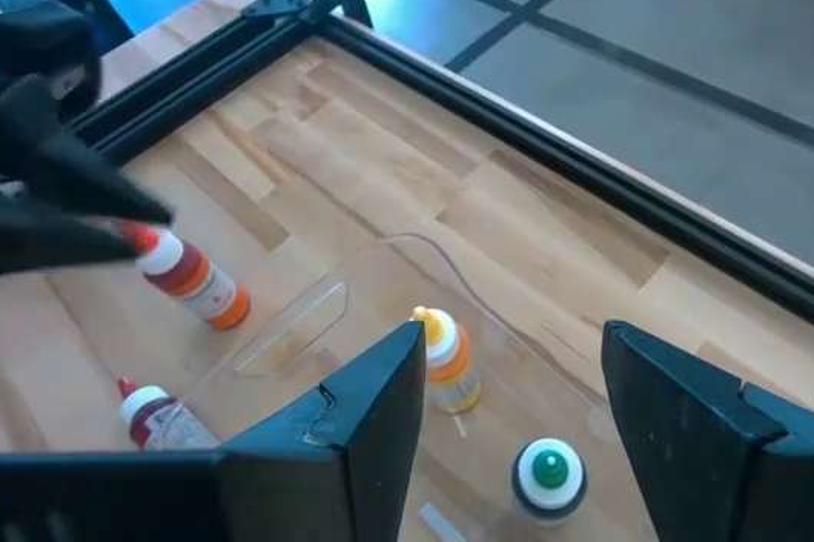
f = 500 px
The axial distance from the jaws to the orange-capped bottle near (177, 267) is 7.7 inches.
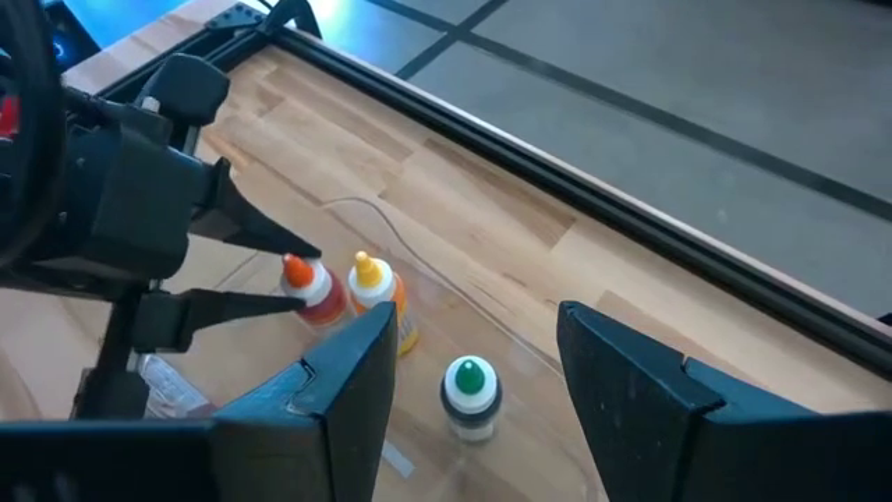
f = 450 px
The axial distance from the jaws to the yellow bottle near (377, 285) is 5.8 inches.
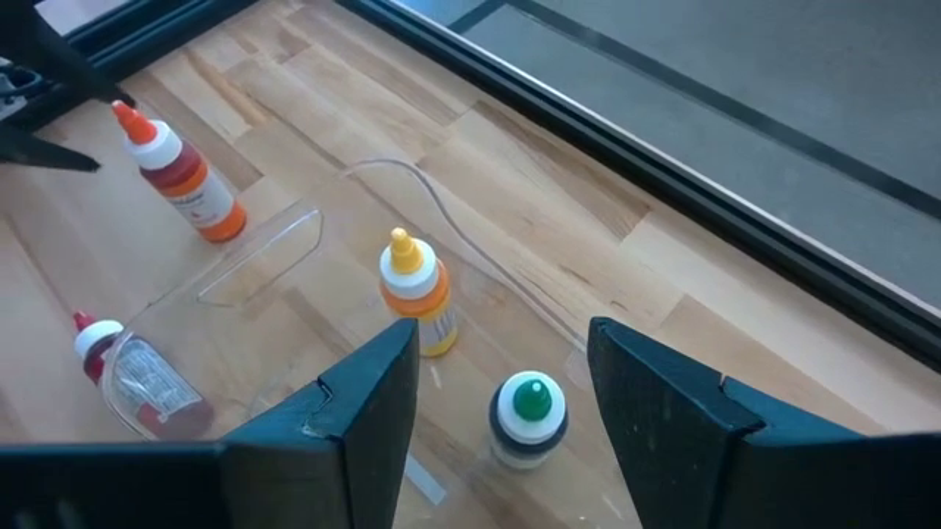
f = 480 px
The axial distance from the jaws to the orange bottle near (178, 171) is 7.7 inches.
